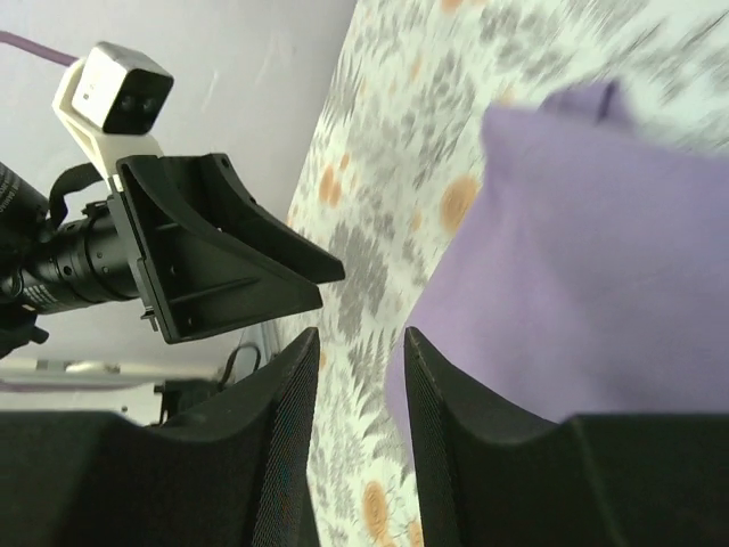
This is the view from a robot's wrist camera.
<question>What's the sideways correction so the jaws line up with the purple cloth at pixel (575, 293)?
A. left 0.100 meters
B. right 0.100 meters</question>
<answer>B</answer>
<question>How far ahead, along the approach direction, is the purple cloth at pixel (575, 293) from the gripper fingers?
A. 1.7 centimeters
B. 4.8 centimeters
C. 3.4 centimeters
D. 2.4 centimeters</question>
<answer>B</answer>
